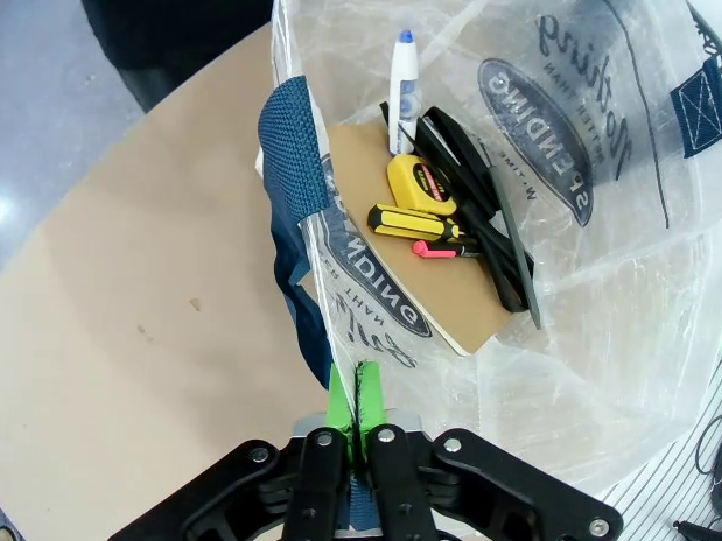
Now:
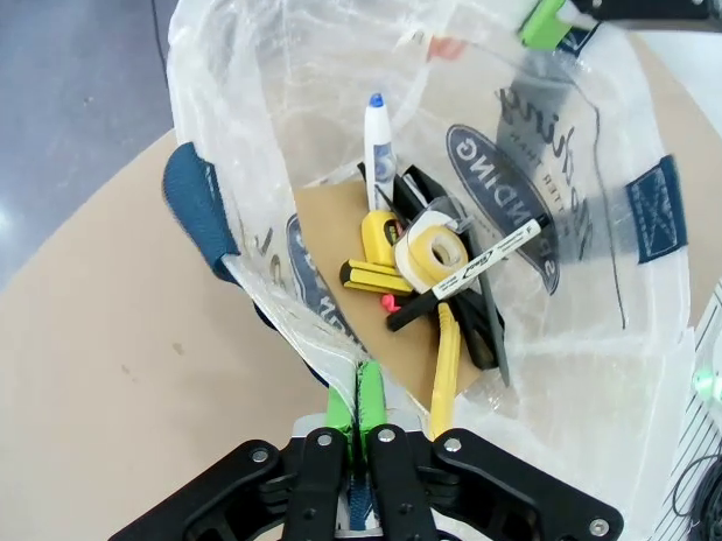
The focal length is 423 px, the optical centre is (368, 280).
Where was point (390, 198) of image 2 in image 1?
[413, 138]
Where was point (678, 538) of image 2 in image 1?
[700, 497]
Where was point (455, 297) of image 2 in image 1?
[482, 241]
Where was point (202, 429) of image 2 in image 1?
[223, 387]
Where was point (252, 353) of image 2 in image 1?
[273, 304]
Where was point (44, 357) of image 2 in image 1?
[56, 324]
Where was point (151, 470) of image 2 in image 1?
[170, 434]
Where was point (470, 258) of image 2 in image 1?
[495, 200]
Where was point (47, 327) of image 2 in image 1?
[57, 292]
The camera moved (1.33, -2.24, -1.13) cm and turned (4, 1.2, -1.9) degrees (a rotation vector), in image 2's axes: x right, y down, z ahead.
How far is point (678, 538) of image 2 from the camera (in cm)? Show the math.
In image 1: (700, 497)
Lens distortion: too large to triangulate
Estimated depth ≈ 50.8 cm
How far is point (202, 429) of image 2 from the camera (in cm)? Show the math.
In image 1: (223, 387)
Lens distortion: too large to triangulate
Estimated depth ≈ 34.5 cm
